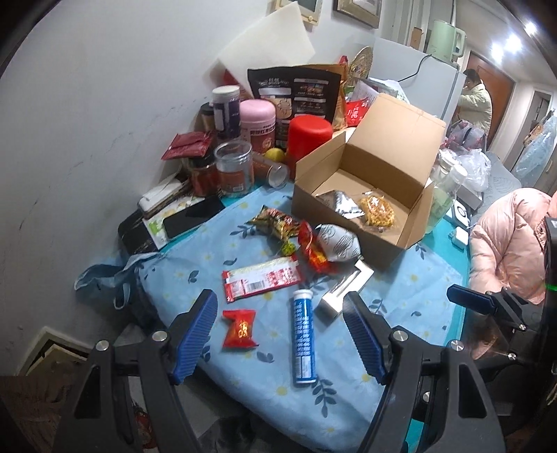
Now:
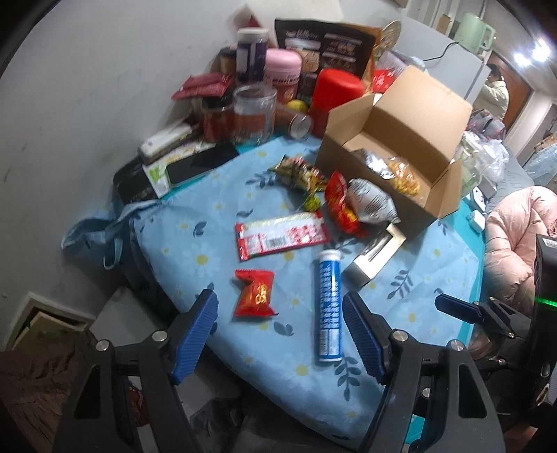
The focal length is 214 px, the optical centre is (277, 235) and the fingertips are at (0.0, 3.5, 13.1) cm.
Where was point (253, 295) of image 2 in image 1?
[236, 330]
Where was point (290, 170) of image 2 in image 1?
[266, 221]
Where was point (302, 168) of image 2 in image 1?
[276, 218]
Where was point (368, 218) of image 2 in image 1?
[336, 257]
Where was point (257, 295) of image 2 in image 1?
[240, 330]
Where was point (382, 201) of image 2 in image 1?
[348, 241]
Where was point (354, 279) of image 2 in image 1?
[326, 312]
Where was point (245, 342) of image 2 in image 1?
[233, 368]
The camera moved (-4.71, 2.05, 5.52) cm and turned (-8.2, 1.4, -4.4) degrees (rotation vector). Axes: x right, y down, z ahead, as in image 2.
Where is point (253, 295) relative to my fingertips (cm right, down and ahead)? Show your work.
In image 1: (236, 330)
Lens distortion: too large to triangulate
Depth by eye ≈ 24.6 cm
Right of the camera ≈ -2.9 cm
Down from the camera ≈ 7.0 cm
Offset = (right, down, depth) - fingertips = (-2.9, 7.0, 24.6) - (0.0, 3.5, 13.1) = (-2.9, 3.5, 11.5) cm
Between the fingers? no
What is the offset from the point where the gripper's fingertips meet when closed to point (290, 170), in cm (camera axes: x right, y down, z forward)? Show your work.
In image 1: (266, 221)
Lens distortion: small
Without the rotation = (266, 221) rotated by (8.2, -1.4, 4.4) degrees = (263, 189)
Shift in x = 263 - 290 = -27 px
Pixels from centre = 263 - 277 = -14 px
Depth = (focal length * move right - pixels from centre * move ahead) / shift = (214 * (-4.71) - (-14) * 5.52) / (-27) = (-1007.94 - (-77.28)) / (-27) = -930.66 / (-27) = 34.5 cm
Right of the camera ≈ 2.1 cm
Down from the camera ≈ -10.9 cm
Offset = (right, down, depth) - fingertips = (2.1, -10.9, 34.5) - (0.0, 3.5, 13.1) = (2.1, -14.4, 21.4) cm
Between the fingers? no
